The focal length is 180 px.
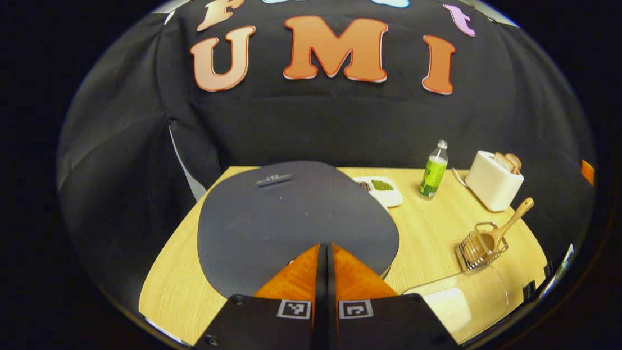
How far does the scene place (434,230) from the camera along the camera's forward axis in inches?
14.23

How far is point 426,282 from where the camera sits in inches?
9.14

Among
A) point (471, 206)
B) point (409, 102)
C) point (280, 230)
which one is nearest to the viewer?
point (280, 230)

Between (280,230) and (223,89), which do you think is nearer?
(280,230)

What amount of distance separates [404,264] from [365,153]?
1.704 feet

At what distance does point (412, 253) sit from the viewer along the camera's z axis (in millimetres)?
307

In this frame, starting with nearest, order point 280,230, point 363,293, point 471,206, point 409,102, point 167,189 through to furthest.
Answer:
point 363,293 < point 280,230 < point 471,206 < point 409,102 < point 167,189

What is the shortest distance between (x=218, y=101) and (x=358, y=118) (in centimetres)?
58.9

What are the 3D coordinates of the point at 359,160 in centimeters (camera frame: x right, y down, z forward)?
(20.0, -6.9, 72.5)

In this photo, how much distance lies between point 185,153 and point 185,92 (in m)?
0.380

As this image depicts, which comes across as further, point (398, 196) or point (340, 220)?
point (398, 196)

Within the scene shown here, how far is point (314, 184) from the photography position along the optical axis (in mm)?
242

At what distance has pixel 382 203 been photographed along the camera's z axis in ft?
1.511

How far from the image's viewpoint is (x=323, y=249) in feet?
0.457

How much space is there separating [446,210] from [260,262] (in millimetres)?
535

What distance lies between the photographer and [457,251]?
271 mm

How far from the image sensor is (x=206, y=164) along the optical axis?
926 mm

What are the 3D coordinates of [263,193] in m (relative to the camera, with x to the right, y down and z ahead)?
(-0.063, 0.028, 0.234)

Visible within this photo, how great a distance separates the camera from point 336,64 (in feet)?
1.634

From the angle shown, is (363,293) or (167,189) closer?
(363,293)

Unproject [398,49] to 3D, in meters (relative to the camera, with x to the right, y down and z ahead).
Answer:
(0.298, -0.508, 0.431)

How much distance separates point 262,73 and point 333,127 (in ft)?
1.190

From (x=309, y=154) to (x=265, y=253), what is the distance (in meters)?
0.605
